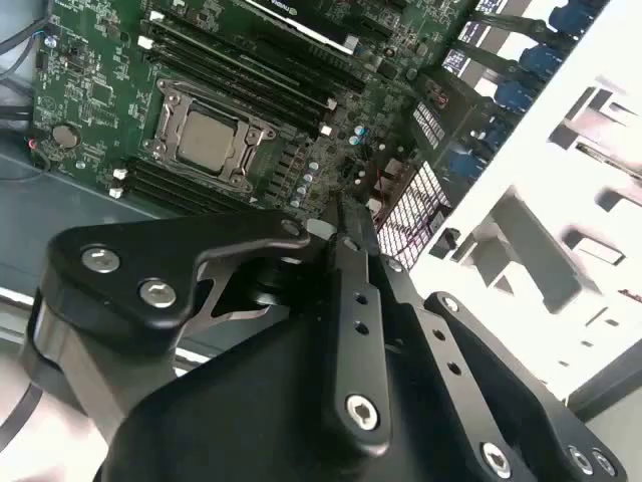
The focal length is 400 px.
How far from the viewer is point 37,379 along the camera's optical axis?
0.085 metres

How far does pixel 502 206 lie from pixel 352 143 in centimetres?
16.2

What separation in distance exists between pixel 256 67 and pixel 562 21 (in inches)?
8.21

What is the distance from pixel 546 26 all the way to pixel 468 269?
0.915 feet

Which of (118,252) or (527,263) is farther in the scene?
(527,263)

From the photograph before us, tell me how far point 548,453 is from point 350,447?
0.160 ft

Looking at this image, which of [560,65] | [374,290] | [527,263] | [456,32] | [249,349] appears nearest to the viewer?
[249,349]

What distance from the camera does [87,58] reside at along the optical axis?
312 millimetres

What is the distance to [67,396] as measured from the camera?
0.083m

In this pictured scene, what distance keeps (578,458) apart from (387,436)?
0.045 m

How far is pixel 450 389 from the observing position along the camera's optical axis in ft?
0.254

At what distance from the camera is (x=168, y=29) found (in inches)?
11.49

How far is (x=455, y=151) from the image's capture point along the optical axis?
8.99 inches

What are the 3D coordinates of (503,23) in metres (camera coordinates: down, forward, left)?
(-0.124, 0.227, -0.106)

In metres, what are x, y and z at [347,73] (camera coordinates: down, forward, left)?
(-0.127, 0.307, -0.022)

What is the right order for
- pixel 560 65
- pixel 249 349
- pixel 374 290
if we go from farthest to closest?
pixel 560 65, pixel 374 290, pixel 249 349

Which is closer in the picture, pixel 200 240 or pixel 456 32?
pixel 200 240

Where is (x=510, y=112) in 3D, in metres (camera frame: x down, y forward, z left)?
(-0.063, 0.200, -0.097)

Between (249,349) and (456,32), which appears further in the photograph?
(456,32)

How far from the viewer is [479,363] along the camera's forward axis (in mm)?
105

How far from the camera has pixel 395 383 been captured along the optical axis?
85 mm

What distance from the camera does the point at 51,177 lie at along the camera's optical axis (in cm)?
35.9

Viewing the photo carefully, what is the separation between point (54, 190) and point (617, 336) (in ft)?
2.060
